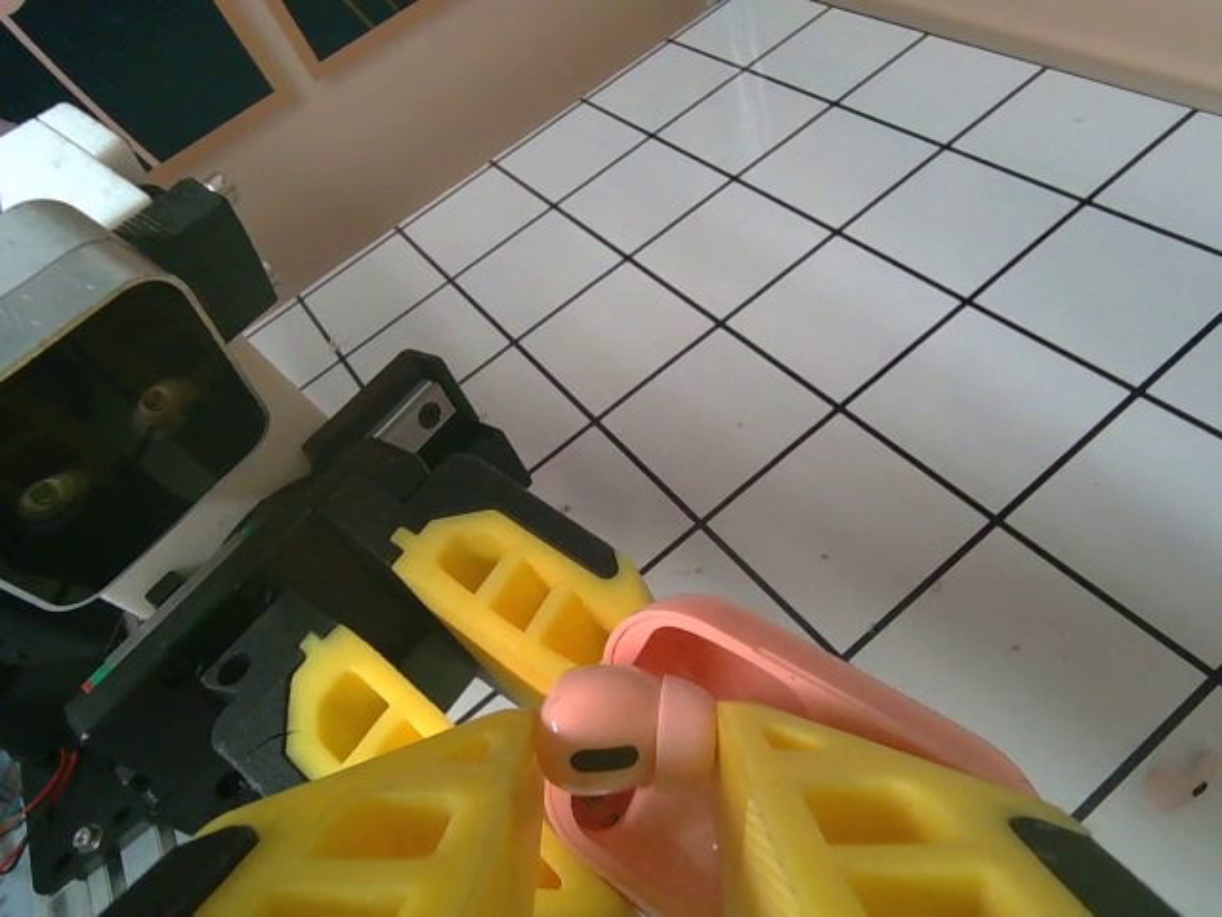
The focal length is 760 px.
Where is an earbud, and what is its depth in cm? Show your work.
Pixel: (625, 726)
Endpoints: (543, 730), (715, 730)
Size in the image = 715 − 543 = 172 px
Real size ≈ 1.9 cm
Depth = focal length × real size ÷ size in the image = 760 × 1.9 ÷ 172 = 8.4 cm
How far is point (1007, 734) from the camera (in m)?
0.301
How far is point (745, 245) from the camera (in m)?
0.502
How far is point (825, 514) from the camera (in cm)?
37.8
